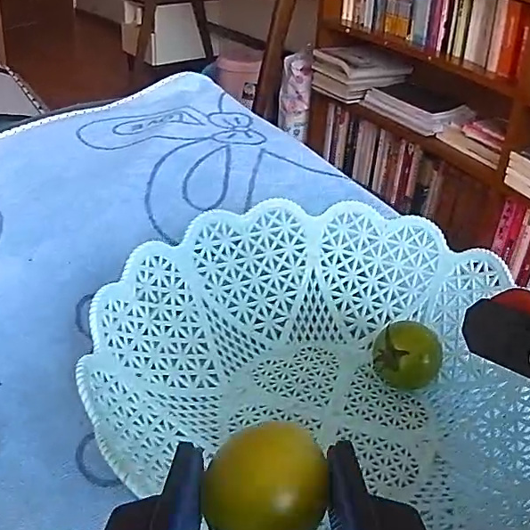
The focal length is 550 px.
(1) Straight-line distance, the small green tomato at pixel x=409, y=354 to the white lattice basket at pixel x=271, y=230?
Solution: 10.2 cm
(2) What's the grasp width for the small green tomato?
Solution: 3.5 cm
